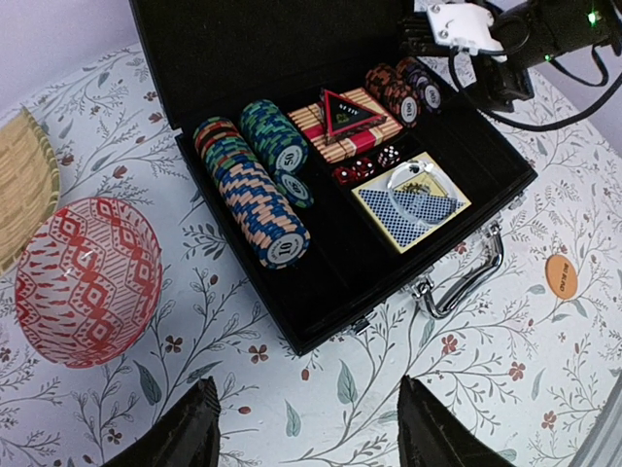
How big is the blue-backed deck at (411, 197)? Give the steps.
Actual size: about 6.1 cm
Endpoints: (391, 169), (435, 230)
Size in the image = sqrt((435 - 391)^2 + (230 - 169)^2) = 75 px
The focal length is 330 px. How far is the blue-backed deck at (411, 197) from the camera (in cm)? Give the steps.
Depth = focal length * actual size / size in the image = 330 * 6.1 / 75 = 26.8 cm
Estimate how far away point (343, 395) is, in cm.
21.2
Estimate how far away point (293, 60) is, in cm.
28.4
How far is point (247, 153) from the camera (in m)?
0.247
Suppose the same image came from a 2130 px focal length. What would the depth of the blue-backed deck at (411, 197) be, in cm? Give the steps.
Depth = focal length * actual size / size in the image = 2130 * 6.1 / 75 = 173.2 cm
